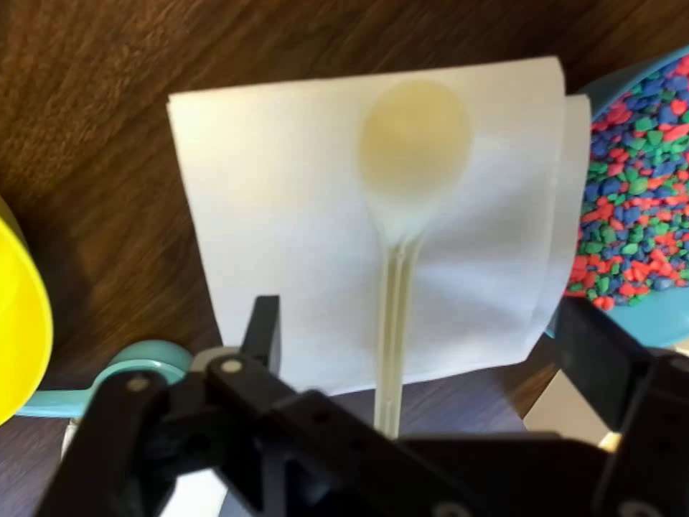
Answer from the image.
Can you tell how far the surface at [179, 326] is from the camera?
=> around 31.8 cm
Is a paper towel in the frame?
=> yes
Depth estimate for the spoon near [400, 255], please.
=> around 17.7 cm
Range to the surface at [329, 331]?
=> around 19.0 cm
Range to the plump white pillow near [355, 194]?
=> There isn't a plump white pillow in this view.
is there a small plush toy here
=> no
